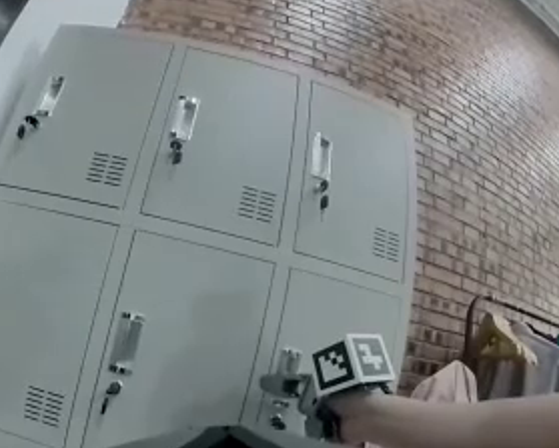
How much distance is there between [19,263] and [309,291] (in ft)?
1.661

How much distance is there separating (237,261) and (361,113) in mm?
464

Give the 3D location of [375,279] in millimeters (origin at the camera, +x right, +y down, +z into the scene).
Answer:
(189, 101, 611)

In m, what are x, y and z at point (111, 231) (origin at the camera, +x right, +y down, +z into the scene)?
(-0.267, 0.003, 0.440)

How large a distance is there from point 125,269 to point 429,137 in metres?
1.388

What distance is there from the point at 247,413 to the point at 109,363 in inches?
9.79

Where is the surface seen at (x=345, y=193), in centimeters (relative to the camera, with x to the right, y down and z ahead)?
(13.1, -6.2, 64.2)

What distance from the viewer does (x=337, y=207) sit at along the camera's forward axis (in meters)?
0.624

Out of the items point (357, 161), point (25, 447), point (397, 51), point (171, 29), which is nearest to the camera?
point (25, 447)

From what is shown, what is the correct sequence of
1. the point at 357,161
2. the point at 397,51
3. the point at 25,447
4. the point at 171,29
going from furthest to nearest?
the point at 397,51
the point at 171,29
the point at 357,161
the point at 25,447

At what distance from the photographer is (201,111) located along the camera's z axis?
57.5 centimetres

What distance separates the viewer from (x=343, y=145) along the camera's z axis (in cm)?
67.8

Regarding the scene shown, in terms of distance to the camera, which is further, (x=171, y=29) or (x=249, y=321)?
(x=171, y=29)

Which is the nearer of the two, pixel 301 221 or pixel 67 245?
pixel 67 245

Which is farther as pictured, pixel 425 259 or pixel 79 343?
pixel 425 259

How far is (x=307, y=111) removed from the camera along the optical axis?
0.671 m

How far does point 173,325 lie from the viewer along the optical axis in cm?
43.9

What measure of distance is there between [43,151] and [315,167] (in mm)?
515

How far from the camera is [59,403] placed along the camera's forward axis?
332 mm

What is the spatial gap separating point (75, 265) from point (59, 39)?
1.703ft

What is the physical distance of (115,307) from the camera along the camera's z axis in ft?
1.344

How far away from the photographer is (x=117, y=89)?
0.522 meters

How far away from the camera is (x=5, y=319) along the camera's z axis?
12.90 inches
